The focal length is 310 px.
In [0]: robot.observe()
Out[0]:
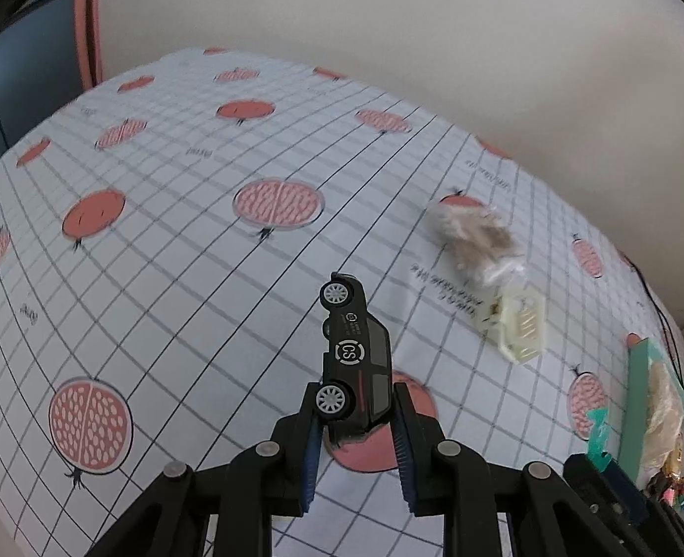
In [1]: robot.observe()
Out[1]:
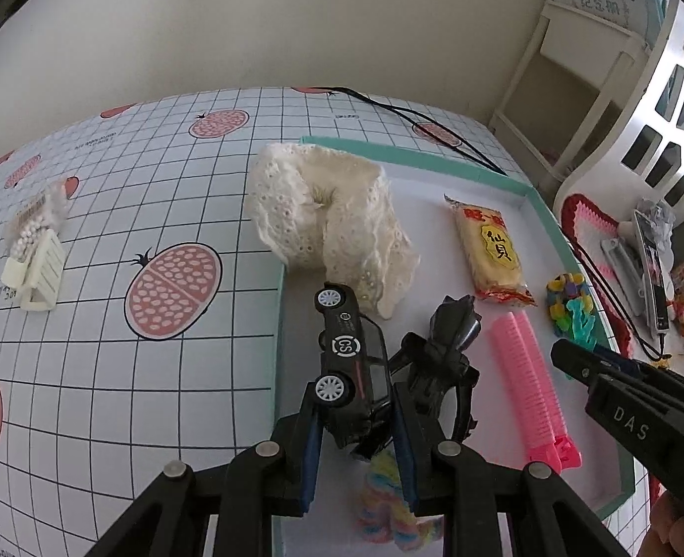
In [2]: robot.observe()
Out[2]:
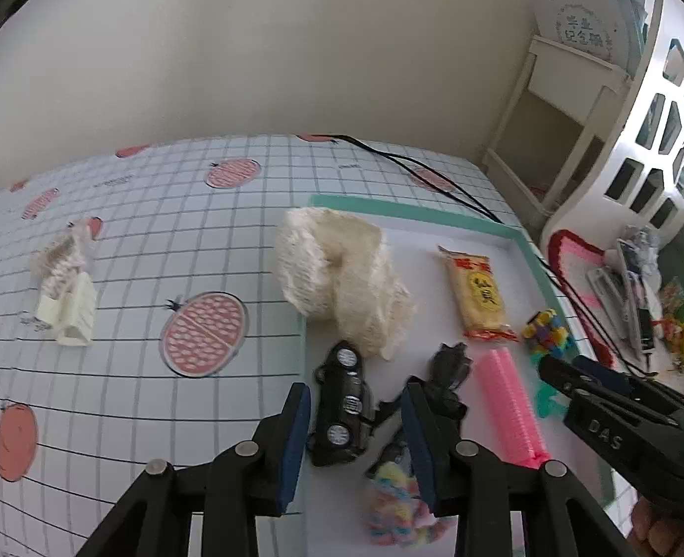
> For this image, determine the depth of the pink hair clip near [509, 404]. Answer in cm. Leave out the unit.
16.8
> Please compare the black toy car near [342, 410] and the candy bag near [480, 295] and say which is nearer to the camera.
black toy car
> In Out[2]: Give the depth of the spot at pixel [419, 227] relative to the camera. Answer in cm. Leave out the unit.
29.4
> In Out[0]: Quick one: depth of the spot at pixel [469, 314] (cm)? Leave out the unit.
21.4
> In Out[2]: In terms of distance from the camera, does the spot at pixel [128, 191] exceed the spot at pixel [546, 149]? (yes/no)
No.
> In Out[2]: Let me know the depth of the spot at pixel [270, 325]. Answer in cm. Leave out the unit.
21.0
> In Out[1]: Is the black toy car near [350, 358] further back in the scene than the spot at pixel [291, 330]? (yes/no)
No.
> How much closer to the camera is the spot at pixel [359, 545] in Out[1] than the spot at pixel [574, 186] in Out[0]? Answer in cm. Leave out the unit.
31.6
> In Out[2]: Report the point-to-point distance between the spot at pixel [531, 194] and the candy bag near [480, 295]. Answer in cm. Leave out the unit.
32.6
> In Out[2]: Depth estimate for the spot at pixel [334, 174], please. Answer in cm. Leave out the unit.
35.6
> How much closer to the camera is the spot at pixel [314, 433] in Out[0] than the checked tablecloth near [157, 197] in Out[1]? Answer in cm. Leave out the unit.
12.2
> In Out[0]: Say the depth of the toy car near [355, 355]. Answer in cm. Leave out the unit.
10.6
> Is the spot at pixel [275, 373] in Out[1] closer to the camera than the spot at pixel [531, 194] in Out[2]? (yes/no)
Yes.
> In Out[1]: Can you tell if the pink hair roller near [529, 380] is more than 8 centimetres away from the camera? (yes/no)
Yes.
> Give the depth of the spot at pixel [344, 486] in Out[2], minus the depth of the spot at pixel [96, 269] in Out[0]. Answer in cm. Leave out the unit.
-3.3
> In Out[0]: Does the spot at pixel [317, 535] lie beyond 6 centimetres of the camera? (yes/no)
Yes.
